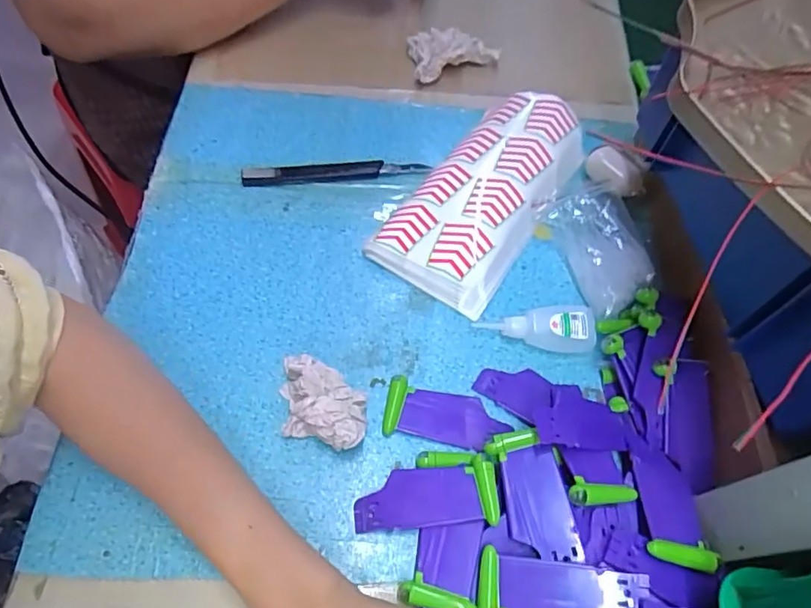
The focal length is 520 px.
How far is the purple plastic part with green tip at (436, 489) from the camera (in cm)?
33.1
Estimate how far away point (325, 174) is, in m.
0.45
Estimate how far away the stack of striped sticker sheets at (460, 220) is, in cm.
44.3
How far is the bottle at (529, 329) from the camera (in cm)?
39.2
